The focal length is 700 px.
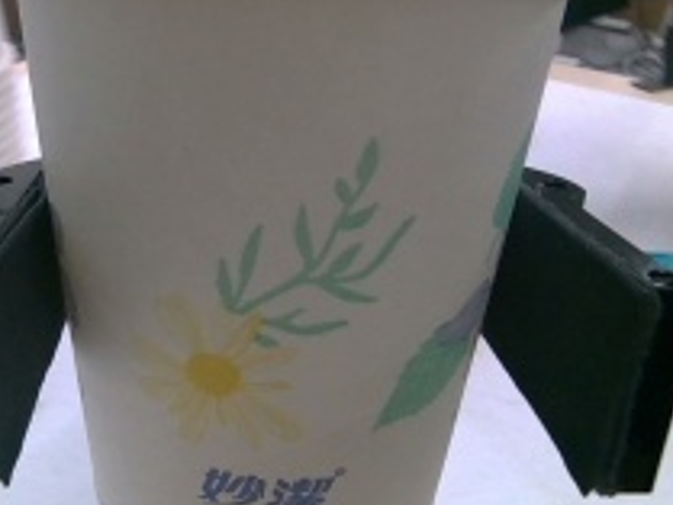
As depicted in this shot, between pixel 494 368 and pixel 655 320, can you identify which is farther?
pixel 494 368

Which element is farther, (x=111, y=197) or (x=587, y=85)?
(x=587, y=85)

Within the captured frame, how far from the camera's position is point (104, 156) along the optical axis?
68 mm

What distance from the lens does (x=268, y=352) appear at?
75mm

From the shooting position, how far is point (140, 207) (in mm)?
69

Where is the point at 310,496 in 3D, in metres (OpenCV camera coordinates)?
(-0.003, 0.029, 0.085)

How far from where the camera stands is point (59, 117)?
7.0 centimetres

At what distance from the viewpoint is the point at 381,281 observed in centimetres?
7.4

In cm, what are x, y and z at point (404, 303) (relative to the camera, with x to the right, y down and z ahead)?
(0.7, 0.5, 7.7)

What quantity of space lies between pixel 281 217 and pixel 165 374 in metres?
0.03

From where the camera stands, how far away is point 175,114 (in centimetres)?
6.3

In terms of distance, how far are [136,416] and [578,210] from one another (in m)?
0.06

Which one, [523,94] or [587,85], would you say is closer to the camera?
[523,94]

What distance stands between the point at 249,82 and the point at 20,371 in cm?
4.5

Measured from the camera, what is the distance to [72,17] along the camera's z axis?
62 mm

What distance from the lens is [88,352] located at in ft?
0.28

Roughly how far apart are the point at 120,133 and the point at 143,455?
42mm

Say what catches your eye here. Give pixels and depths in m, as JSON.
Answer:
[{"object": "held cup", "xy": [272, 201], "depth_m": 0.067}]
